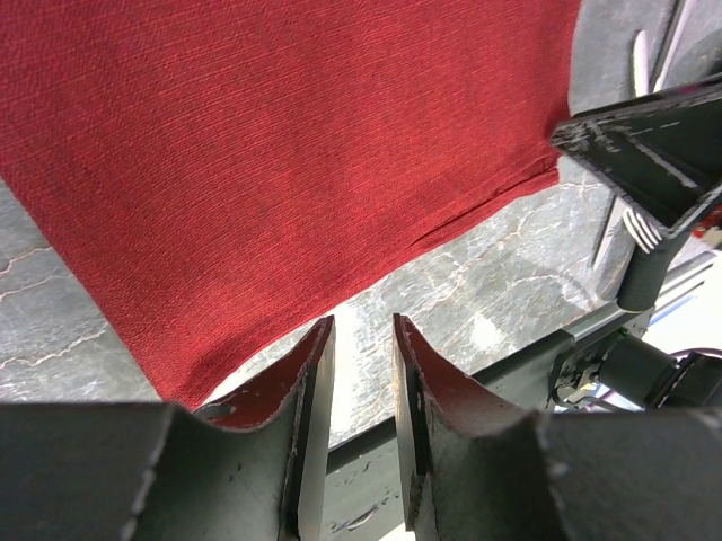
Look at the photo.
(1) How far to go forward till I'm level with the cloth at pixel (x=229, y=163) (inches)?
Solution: 1.8
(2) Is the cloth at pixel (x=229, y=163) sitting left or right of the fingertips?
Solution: left
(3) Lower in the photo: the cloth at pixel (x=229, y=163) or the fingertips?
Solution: the fingertips
